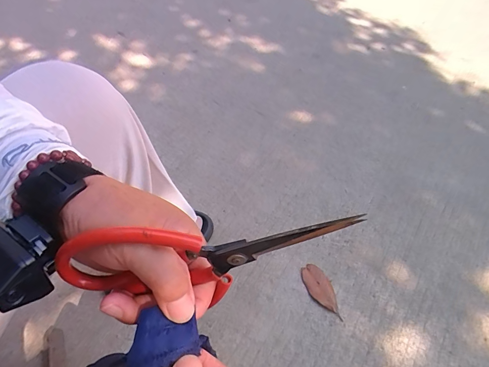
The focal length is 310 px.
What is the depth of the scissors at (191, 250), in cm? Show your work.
Opposite edges: (75, 236), (364, 221)
Actual span across the view ≈ 18.4 cm
Span in pixels = √((364 − 75)² + (236 − 221)²) = 289 px
Distance = focal length × actual span / span in pixels = 310 × 18.4 / 289 = 19.7 cm
